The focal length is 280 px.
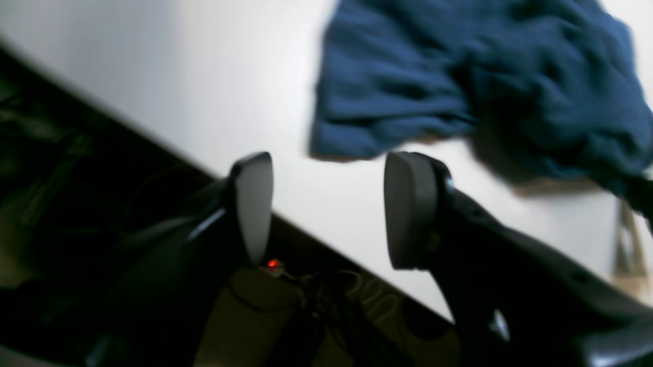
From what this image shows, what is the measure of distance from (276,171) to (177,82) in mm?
91

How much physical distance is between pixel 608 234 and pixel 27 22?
51.9 centimetres

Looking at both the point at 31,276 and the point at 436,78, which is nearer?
the point at 436,78

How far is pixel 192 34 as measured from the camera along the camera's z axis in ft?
0.641

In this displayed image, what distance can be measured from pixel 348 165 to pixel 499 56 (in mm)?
141

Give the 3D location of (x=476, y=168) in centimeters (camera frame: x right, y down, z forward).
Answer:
(13.1, -1.6, 25.0)

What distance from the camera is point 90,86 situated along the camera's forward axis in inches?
6.98

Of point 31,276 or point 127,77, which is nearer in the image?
point 127,77

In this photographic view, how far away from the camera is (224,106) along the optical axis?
198 mm

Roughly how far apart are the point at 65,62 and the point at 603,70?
381mm

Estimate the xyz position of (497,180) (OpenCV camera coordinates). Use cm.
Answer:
(15.2, -0.6, 25.5)

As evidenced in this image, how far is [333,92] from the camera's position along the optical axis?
209 mm

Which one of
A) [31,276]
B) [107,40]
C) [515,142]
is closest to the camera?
[107,40]

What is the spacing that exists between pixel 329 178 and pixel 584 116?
196 mm

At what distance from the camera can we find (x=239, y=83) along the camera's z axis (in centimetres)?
20.2

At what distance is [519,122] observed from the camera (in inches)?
8.89

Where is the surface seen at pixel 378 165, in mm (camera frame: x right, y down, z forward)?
(38, -17, 227)

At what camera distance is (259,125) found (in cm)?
20.4

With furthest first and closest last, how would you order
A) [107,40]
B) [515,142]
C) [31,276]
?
[31,276]
[515,142]
[107,40]

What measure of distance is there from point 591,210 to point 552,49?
0.182 metres

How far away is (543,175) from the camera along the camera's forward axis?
243mm

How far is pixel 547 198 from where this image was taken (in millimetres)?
268
